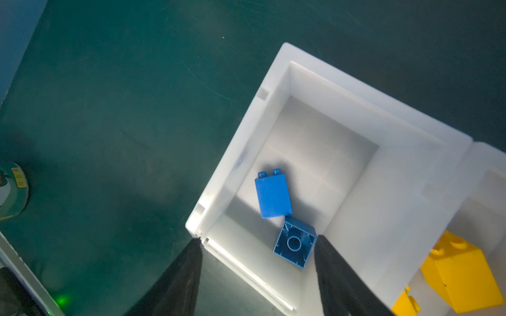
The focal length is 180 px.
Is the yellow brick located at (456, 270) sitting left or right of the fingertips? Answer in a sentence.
The yellow brick located at (456, 270) lies to the gripper's right.
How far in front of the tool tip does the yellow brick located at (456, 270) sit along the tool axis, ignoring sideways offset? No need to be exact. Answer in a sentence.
Moving straight along its axis, the tool tip reaches the level of the yellow brick located at (456, 270) after 2 centimeters.
